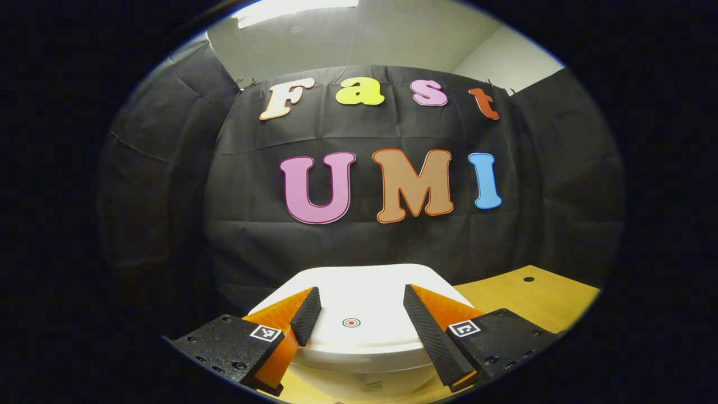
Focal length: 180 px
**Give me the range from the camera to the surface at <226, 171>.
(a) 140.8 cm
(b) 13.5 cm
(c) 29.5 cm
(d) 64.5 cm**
d

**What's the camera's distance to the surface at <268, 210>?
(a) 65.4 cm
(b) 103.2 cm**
a

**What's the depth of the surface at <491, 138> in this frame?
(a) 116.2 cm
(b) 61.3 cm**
b

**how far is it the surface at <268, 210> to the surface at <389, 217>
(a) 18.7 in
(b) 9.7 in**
a

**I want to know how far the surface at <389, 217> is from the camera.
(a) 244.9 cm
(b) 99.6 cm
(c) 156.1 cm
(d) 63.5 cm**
d

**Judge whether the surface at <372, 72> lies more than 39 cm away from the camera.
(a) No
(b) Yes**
b

